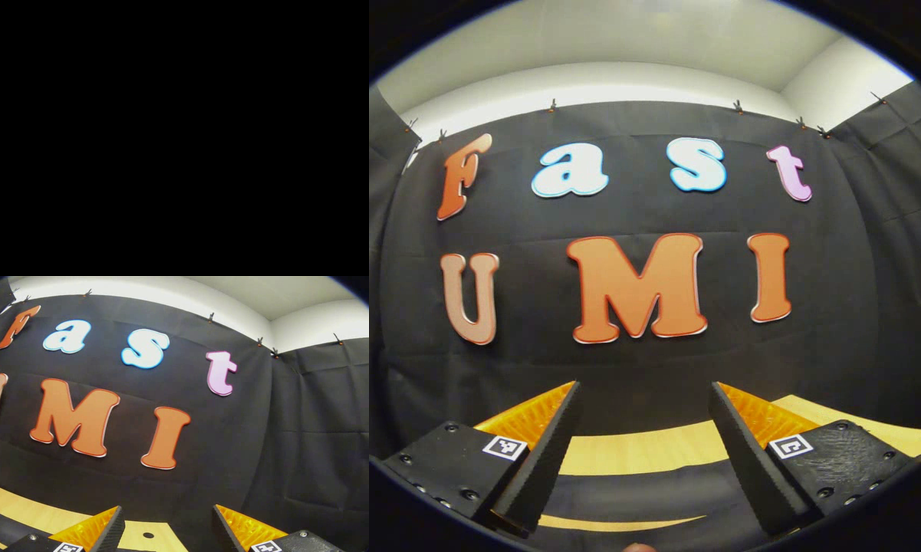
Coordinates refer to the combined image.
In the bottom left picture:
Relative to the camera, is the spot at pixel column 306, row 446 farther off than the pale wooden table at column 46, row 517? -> yes
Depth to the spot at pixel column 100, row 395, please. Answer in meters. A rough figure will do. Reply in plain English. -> 0.62 m or so.
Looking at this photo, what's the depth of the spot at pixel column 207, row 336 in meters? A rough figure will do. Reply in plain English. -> 0.82 m or so.
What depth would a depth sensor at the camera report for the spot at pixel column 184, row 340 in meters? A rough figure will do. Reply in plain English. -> 0.78 m.
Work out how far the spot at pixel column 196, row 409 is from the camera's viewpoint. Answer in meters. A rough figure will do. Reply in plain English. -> Around 0.78 m.
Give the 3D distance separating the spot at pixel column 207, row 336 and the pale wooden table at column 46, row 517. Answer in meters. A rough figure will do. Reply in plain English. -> approx 1.29 m
